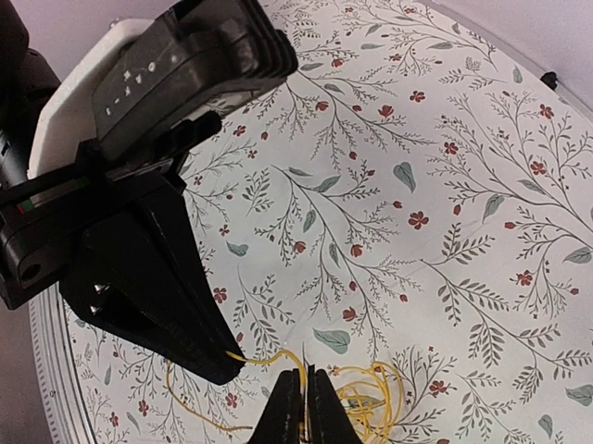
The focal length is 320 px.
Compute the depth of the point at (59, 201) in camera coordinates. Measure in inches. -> 3.3 inches
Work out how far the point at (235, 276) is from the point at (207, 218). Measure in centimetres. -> 7.9 centimetres
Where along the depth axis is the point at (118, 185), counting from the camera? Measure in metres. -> 0.104 metres
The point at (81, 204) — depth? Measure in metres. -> 0.089 metres
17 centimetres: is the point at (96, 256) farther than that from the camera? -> no
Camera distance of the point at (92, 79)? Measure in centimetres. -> 6.3 centimetres
